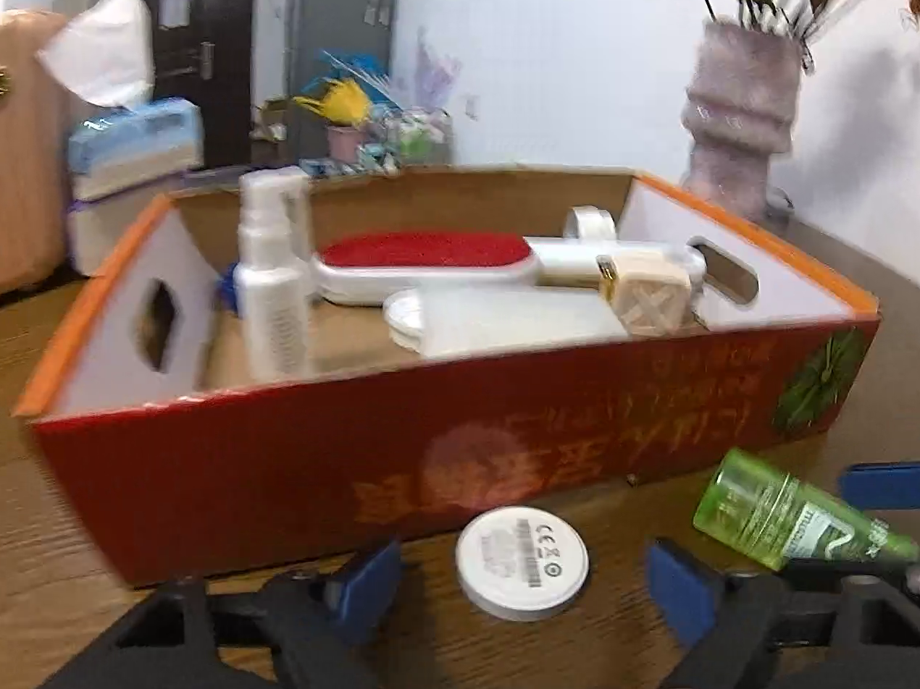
Side to side, the width of the white round disc is about 4 centimetres.
The camera's distance to the white round disc comes out to 16 centimetres.
The segment joining the red cardboard box at column 412, row 454 and the white round disc at column 522, row 561 has a length of 5 centimetres.
Along the camera's viewing axis, the red cardboard box is 15 centimetres out.
